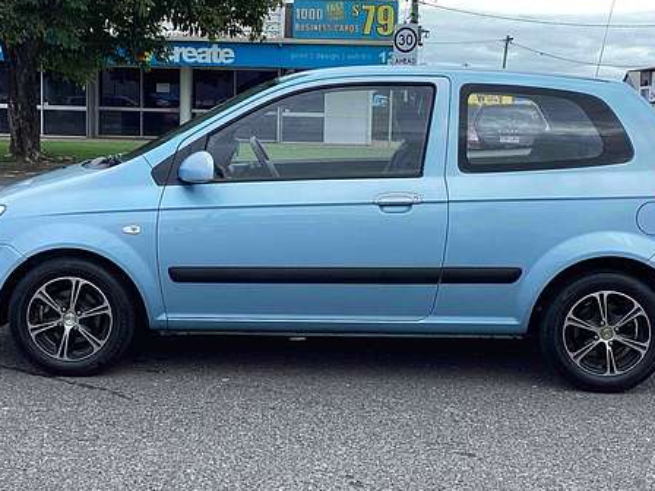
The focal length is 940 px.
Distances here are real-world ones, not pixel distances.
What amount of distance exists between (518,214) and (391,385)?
1.19 m

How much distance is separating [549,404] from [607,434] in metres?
0.49

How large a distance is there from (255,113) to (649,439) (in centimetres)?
267

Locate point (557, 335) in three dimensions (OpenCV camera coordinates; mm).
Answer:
(1259, 492, 5181)

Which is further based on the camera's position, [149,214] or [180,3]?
[180,3]

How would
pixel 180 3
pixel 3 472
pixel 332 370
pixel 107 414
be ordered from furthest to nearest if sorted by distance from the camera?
pixel 180 3 → pixel 332 370 → pixel 107 414 → pixel 3 472

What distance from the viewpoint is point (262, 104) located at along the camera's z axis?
5266 mm

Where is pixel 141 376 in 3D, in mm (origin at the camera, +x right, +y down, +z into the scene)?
(-1064, 747, 5371)

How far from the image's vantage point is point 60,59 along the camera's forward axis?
19898 millimetres

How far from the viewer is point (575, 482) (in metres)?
4.03

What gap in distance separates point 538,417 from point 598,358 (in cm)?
62

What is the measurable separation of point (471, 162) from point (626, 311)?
117cm

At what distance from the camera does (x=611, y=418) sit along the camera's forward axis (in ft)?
15.9

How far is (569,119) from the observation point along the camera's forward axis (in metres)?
5.31

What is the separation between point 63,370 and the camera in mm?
5264

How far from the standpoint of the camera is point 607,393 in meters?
5.23

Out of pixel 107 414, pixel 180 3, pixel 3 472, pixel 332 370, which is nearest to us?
pixel 3 472

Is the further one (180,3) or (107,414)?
(180,3)

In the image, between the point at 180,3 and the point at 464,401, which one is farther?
the point at 180,3

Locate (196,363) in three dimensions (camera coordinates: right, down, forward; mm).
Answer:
(-788, 709, 5676)

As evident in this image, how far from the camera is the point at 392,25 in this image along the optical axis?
3236cm

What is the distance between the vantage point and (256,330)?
5275 mm

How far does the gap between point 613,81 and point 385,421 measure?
93.8 inches
